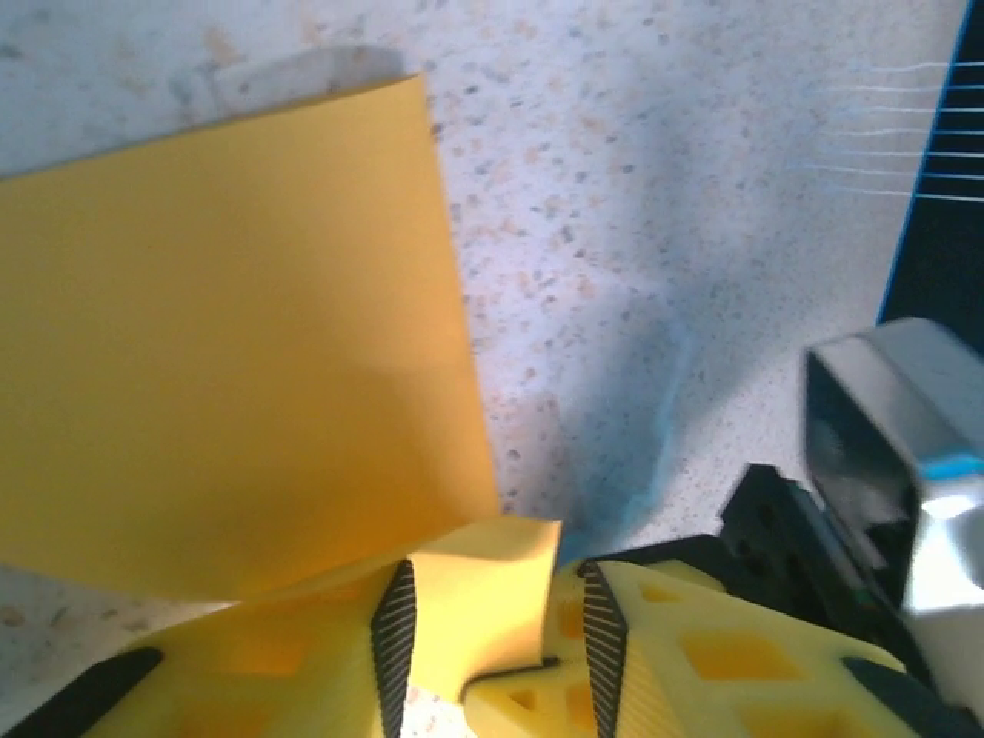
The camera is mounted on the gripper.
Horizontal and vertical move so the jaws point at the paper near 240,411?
0.037 m left and 0.029 m up
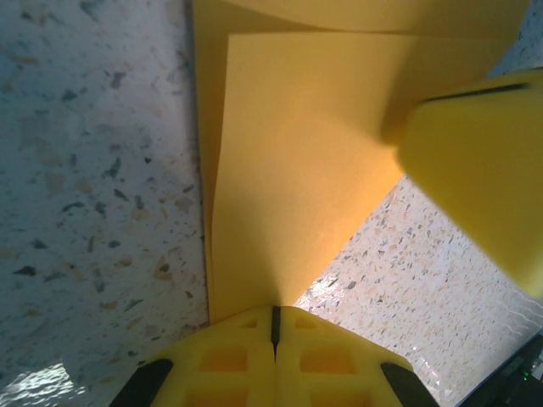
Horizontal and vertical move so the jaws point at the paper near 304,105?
0.006 m right and 0.059 m up
